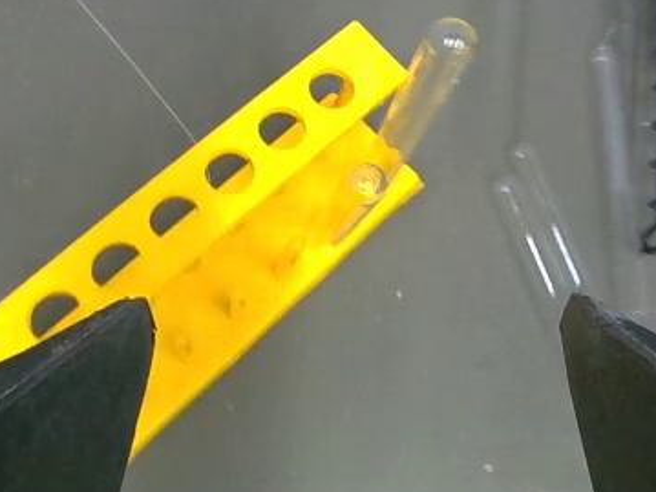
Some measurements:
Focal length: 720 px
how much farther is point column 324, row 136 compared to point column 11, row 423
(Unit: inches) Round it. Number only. 9
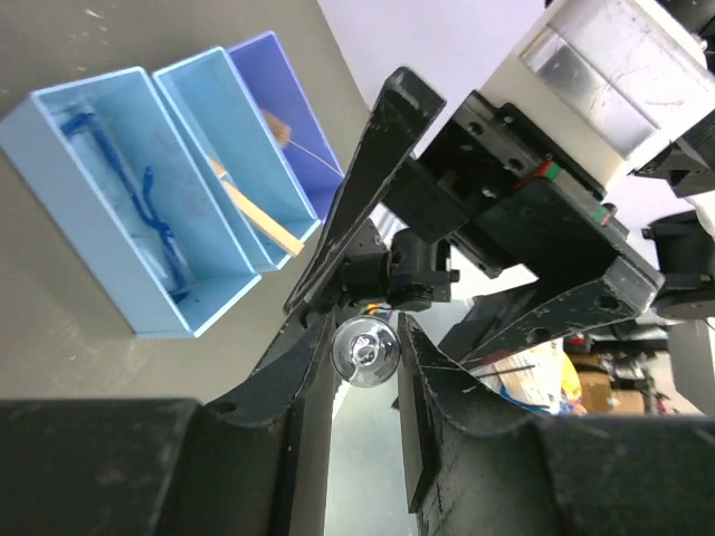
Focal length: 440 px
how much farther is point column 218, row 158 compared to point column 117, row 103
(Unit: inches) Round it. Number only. 4
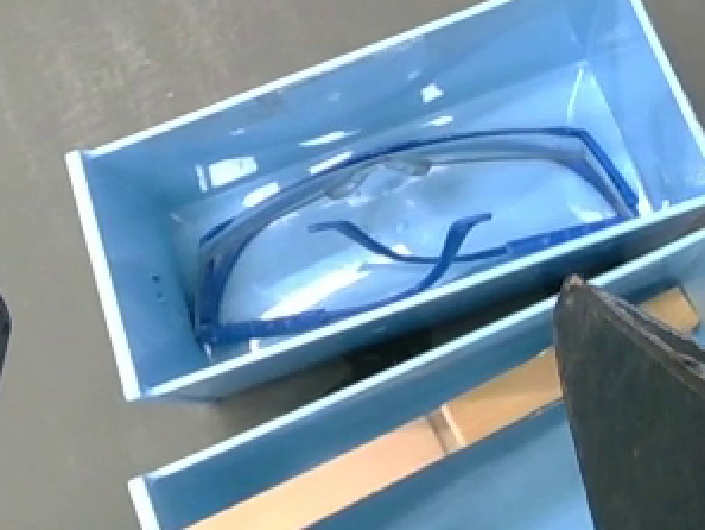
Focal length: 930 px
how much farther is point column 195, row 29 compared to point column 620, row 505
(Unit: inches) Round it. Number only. 9
